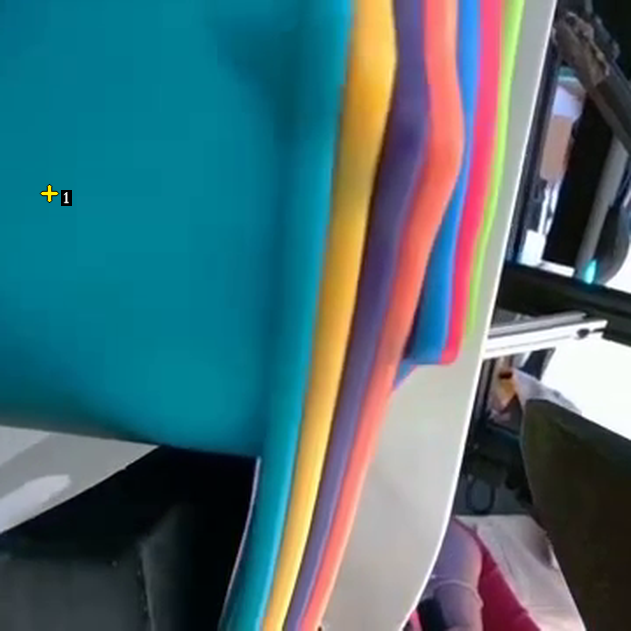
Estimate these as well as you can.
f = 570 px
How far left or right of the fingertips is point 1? 0.044m to the left.
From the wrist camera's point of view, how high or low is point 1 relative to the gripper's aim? 0.047m up.
